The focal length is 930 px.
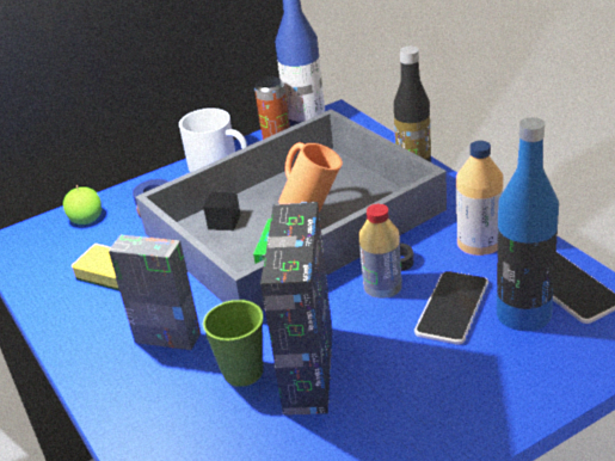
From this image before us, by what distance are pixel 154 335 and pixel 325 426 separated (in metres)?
0.295

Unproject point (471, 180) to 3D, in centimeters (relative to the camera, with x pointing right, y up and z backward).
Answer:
(23.7, 7.2, -133.9)

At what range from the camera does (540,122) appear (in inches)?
43.87

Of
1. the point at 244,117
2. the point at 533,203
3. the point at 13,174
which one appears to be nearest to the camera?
the point at 533,203

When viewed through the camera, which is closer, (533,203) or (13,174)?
(533,203)

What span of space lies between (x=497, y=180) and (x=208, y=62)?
29.97 inches

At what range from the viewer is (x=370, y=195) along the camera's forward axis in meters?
1.565

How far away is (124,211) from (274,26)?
55.4 cm

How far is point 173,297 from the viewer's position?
124.4cm

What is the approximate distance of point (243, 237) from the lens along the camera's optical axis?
150.4 cm

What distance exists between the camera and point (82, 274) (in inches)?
56.67

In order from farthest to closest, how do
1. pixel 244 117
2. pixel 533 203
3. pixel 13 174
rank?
pixel 244 117, pixel 13 174, pixel 533 203

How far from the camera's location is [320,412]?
3.841 feet

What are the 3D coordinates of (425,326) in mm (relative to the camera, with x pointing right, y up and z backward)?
(163, -133, -1274)

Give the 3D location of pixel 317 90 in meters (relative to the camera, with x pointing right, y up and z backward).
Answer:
(0.018, 0.257, -1.700)

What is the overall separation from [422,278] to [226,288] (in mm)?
290

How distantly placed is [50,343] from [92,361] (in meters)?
0.083

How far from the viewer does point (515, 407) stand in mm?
1146

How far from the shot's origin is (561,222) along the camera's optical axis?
276.0 centimetres

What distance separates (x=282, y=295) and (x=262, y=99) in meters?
0.666

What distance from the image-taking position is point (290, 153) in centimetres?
150.4
